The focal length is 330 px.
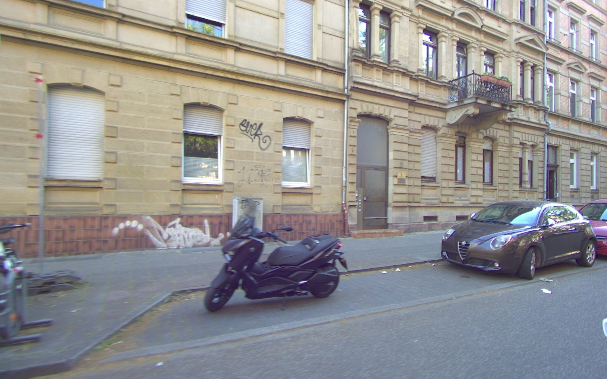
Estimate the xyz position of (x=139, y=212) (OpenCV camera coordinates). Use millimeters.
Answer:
(-3930, 531, 7845)

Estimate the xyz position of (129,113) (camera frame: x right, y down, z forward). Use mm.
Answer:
(-4183, -1760, 7866)

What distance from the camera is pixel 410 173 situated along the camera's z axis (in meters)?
12.4

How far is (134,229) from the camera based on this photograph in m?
7.76

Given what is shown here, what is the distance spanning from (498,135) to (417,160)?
17.9 ft

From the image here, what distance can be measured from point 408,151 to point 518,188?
7.47 m

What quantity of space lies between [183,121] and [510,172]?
14461mm

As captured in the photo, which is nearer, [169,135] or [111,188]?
[111,188]

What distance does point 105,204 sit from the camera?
7587 mm

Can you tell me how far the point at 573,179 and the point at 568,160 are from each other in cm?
108

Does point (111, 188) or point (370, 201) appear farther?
point (370, 201)

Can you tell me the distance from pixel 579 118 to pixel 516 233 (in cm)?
1749

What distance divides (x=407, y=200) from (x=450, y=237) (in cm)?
522

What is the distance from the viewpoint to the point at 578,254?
753cm

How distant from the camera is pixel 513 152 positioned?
1546cm

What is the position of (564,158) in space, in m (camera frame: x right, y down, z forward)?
(14.33, -1.62, 18.14)

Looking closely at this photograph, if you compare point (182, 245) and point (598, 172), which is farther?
point (598, 172)

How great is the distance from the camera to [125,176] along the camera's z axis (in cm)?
783

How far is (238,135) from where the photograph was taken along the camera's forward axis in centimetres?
920

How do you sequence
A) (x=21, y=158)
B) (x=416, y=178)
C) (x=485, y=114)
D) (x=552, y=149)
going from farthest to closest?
(x=552, y=149) > (x=485, y=114) > (x=416, y=178) > (x=21, y=158)

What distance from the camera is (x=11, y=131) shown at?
6.82m

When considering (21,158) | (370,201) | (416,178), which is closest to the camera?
(21,158)

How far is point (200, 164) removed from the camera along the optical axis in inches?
357
